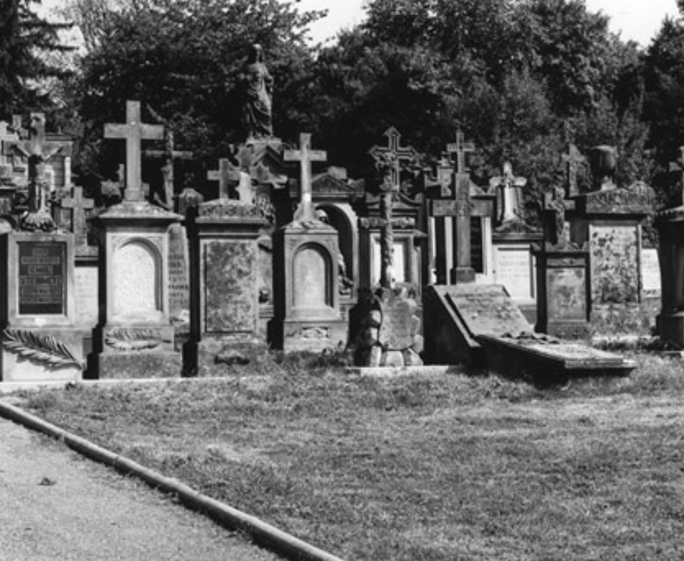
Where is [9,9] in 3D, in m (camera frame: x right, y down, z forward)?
(-12.88, -10.50, 49.66)

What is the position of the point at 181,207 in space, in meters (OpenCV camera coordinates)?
(-3.41, -1.55, 27.39)

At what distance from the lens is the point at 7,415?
1256 centimetres

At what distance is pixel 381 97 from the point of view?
4919 centimetres

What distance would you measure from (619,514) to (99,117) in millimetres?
44356

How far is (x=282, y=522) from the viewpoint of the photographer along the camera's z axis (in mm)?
7219

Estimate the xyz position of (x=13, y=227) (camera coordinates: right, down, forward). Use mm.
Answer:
(-4132, -671, 16255)

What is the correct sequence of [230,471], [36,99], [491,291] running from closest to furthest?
[230,471] < [491,291] < [36,99]

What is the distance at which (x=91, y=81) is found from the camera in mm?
49212

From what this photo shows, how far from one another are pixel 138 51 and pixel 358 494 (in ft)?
138

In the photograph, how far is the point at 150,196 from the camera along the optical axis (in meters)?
27.5

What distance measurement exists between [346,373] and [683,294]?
532 cm

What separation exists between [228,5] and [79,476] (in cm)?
4326

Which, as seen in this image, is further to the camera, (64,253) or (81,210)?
(81,210)

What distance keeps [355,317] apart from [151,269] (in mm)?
2581

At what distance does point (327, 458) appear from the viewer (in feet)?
30.9

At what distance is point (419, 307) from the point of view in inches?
739

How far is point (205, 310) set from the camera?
16.3 m

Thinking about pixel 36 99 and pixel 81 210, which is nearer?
pixel 81 210

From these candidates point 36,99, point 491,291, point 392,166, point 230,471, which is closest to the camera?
point 230,471

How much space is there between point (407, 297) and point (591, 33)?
1527 inches

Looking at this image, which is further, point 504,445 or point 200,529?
point 504,445

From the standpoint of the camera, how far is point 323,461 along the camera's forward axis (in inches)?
365
